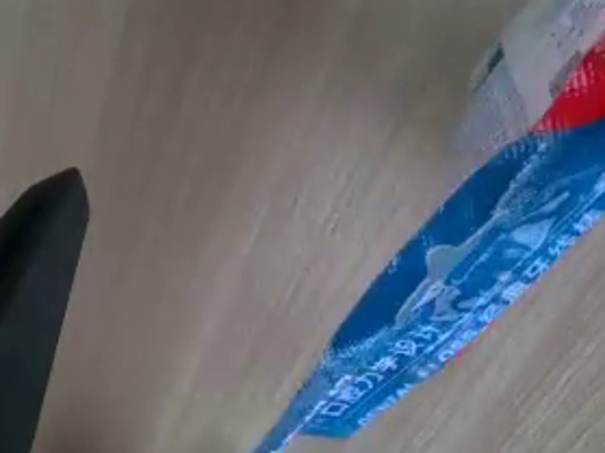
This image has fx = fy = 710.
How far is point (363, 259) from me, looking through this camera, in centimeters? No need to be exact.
33
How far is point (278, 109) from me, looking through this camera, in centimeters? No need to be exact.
33
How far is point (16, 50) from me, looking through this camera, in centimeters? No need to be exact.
39
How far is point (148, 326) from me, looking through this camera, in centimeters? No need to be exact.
41
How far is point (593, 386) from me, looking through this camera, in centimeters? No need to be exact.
30
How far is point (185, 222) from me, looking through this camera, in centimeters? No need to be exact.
37
